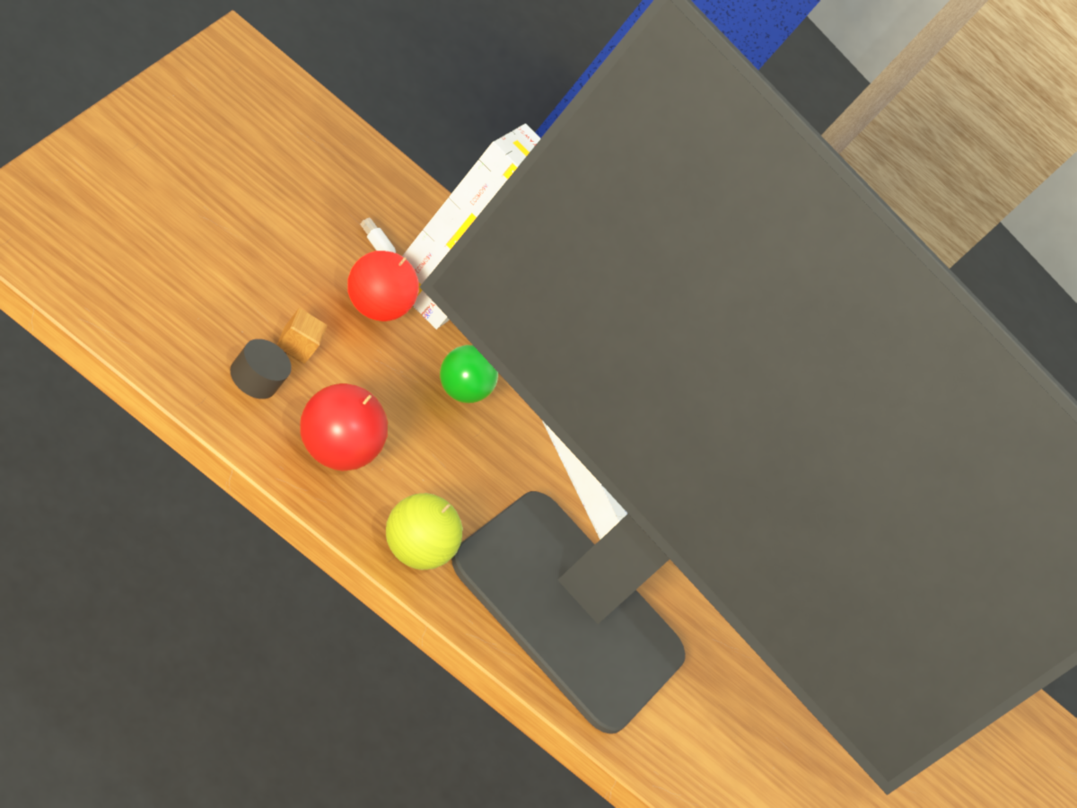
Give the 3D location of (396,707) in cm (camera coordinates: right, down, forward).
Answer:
(-19.1, 40.7, 237.5)

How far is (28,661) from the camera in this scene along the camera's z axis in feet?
6.860

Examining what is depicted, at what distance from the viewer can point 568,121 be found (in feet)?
4.777

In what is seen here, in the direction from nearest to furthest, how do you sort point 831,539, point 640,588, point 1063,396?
point 1063,396 → point 831,539 → point 640,588

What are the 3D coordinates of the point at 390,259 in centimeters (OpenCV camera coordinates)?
(-14.2, -13.8, 170.2)

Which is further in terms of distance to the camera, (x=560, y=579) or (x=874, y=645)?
(x=560, y=579)

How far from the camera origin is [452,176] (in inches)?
127.42

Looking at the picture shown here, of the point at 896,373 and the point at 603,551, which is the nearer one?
the point at 896,373

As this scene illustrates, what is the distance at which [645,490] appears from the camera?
154.4 cm

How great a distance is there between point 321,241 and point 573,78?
2052 mm

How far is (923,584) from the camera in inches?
56.73

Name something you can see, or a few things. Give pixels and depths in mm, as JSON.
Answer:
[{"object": "cube", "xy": [302, 336], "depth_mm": 1615}, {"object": "cap", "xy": [260, 369], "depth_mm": 1556}]

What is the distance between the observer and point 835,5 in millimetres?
4614

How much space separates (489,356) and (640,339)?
6.11 inches

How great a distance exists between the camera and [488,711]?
2.469 meters

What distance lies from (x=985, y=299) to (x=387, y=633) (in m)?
2.255

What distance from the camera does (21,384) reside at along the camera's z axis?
2.344m

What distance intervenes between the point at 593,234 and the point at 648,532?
10.67 inches
